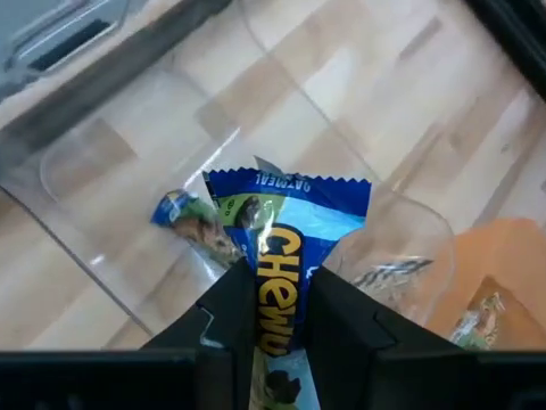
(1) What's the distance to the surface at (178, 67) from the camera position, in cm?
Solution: 29.8 cm
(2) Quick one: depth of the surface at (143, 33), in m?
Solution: 0.274 m
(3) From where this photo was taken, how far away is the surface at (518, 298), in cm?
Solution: 38.8 cm
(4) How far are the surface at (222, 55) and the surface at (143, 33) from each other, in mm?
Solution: 68 mm
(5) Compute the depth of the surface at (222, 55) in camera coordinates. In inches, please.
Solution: 12.4 in
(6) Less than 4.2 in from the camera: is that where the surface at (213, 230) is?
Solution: No
